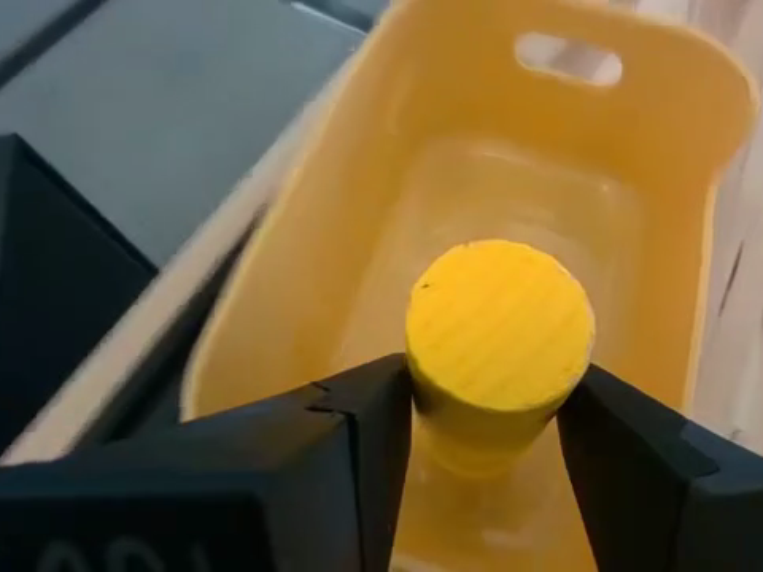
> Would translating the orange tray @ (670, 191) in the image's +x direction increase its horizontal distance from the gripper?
Yes.
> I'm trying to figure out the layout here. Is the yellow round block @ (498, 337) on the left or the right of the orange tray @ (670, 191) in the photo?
Left.
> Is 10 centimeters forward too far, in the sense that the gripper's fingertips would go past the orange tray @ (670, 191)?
Yes.
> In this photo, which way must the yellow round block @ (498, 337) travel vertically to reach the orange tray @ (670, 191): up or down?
Up.
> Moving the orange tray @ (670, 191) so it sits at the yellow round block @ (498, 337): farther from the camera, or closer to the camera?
Closer.
